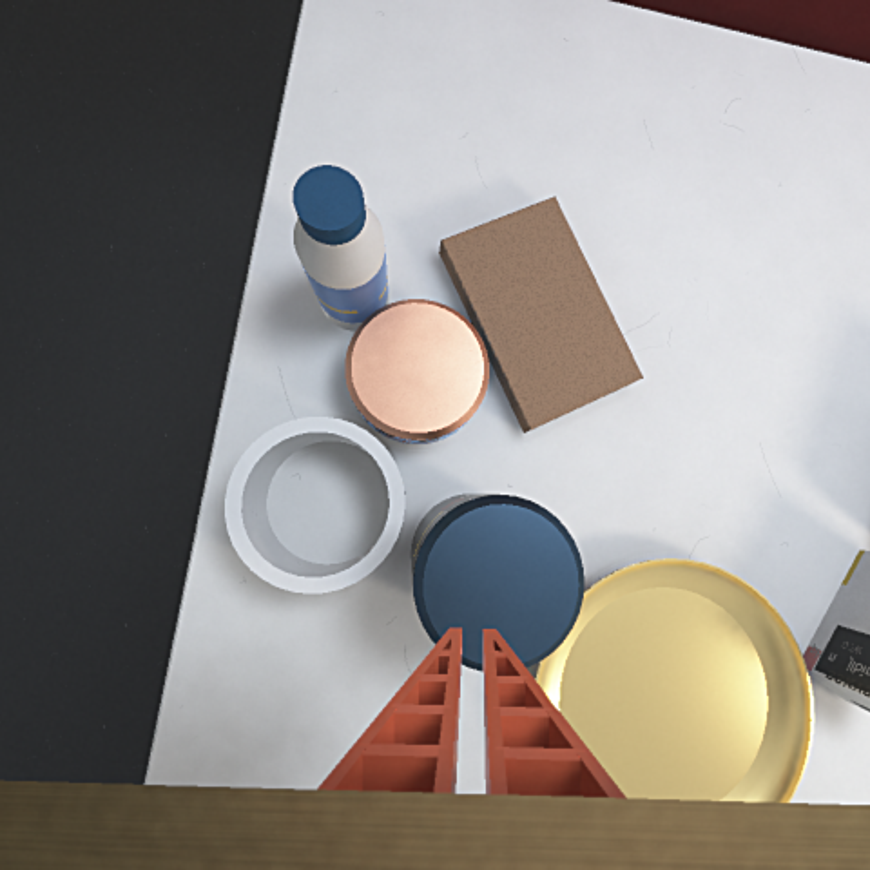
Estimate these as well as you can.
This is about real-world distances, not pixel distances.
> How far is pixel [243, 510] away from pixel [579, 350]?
About 22 cm.
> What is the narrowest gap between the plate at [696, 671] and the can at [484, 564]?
About 3 cm.
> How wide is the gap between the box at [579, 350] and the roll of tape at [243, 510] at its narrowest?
About 8 cm.
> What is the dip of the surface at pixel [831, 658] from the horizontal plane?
About 90 deg.
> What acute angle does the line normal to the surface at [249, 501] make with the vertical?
About 89 deg.
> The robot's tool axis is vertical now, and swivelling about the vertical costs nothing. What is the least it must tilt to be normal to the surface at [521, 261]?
About 0 deg.
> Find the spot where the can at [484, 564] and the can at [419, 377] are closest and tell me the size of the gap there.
About 4 cm.
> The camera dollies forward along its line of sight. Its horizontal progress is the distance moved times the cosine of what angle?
About 83 deg.
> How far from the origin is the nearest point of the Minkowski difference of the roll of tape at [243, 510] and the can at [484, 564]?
About 1 cm.
